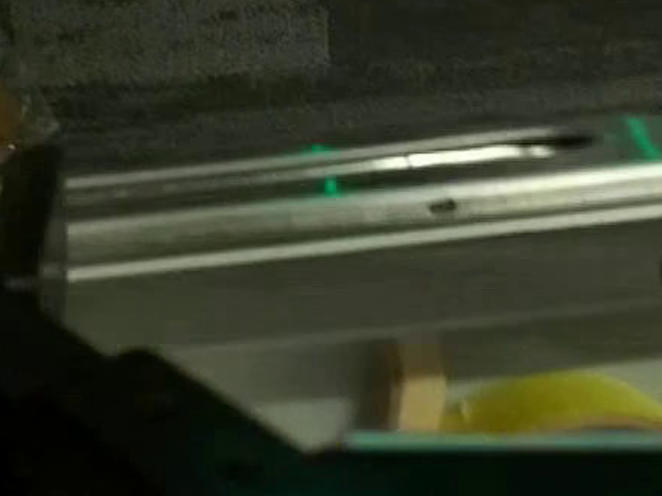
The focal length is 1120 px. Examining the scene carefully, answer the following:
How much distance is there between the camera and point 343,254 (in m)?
0.171

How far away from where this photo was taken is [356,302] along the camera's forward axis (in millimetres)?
174

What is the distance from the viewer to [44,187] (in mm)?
138

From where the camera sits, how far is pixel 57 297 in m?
0.139

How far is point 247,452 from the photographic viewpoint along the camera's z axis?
0.285 ft

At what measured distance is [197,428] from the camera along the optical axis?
0.291 ft

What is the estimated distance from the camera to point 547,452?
101mm

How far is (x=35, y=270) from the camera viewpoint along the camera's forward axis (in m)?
0.122
